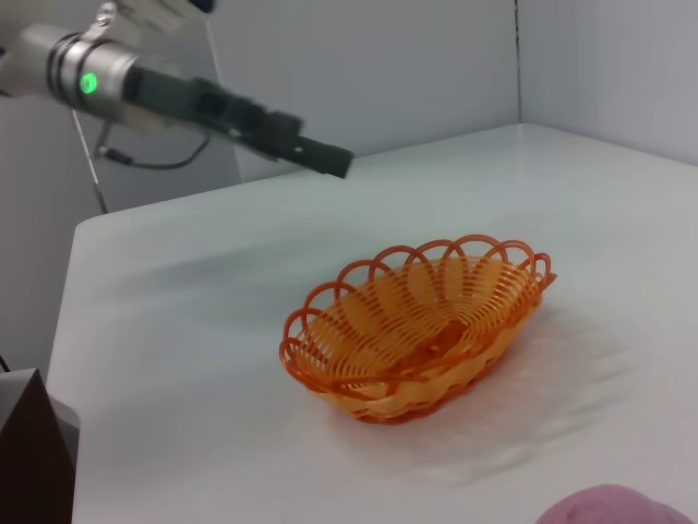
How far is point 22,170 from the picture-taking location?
0.887m

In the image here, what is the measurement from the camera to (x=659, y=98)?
2.151 feet

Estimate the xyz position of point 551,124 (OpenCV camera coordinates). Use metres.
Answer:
(0.246, -0.175, 0.836)

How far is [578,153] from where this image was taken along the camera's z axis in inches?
28.59

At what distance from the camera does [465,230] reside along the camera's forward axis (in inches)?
21.98

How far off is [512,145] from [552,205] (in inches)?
9.32

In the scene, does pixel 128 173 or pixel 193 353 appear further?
pixel 128 173

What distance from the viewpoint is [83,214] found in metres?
0.928

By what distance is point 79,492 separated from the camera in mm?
314

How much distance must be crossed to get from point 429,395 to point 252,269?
0.266 metres

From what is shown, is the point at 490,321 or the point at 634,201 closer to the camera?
the point at 490,321

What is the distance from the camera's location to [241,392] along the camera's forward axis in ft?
1.225

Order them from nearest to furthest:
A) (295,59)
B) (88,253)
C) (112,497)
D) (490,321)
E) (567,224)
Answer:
(112,497), (490,321), (567,224), (88,253), (295,59)

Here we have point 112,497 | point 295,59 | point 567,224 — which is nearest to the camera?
point 112,497

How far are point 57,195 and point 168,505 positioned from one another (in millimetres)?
723

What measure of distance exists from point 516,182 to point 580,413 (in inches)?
15.07

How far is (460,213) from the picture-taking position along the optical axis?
602mm

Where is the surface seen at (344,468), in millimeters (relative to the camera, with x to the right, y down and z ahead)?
(-5, 93, 301)

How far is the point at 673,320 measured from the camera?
378 millimetres

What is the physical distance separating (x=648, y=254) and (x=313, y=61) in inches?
19.03

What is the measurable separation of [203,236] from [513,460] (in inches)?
17.02

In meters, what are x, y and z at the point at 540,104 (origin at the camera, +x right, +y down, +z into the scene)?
(0.235, -0.203, 0.846)

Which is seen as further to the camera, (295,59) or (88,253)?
(295,59)
